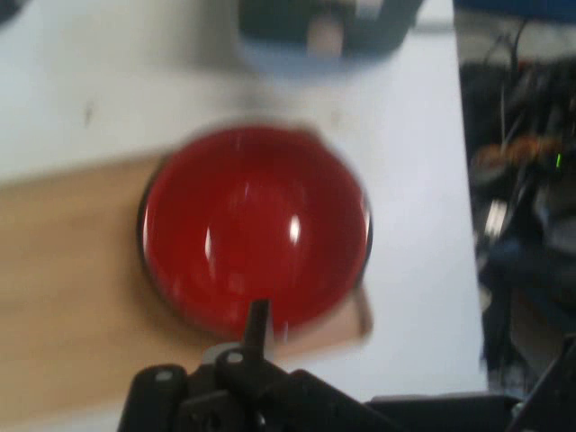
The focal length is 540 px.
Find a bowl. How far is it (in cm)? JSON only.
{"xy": [253, 215], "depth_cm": 41.5}
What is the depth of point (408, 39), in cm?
46.9
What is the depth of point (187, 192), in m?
0.386
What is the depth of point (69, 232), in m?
0.413
